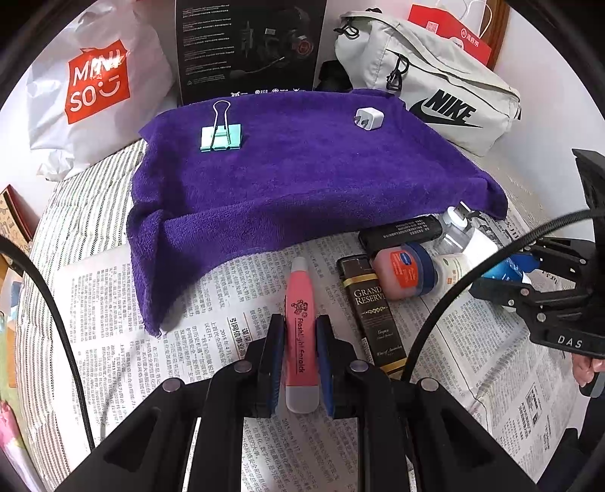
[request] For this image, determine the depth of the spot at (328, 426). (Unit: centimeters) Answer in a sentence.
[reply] Measured from the camera, the spot at (328, 426) is 9.8 centimeters away.
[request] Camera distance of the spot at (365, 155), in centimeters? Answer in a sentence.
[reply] The z-distance from the camera to the spot at (365, 155) is 22.2 centimeters.
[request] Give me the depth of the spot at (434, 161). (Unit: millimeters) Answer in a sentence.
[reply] The distance between the lens and the spot at (434, 161) is 244 millimeters.
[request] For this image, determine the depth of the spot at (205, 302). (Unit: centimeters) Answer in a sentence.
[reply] In camera coordinates, the spot at (205, 302) has a depth of 13.0 centimeters.
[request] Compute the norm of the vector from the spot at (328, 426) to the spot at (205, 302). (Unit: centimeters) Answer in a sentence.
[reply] Measured point to point, the spot at (328, 426) and the spot at (205, 302) are 9.9 centimeters apart.
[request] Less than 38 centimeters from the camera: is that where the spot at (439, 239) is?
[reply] Yes.
